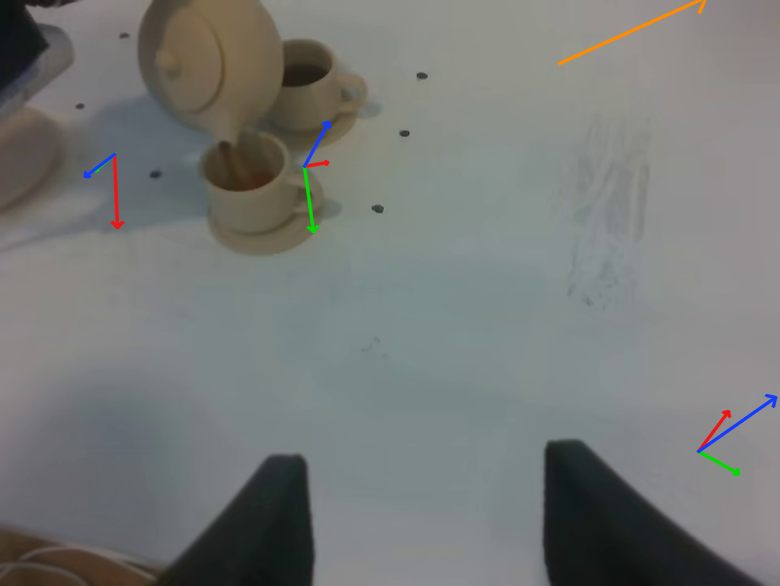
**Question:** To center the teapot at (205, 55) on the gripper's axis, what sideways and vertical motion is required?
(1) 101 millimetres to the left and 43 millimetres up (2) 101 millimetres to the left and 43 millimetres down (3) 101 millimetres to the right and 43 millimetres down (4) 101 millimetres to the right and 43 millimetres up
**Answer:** 1

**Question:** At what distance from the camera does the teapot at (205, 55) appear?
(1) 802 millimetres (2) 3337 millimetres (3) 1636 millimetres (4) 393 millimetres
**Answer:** 4

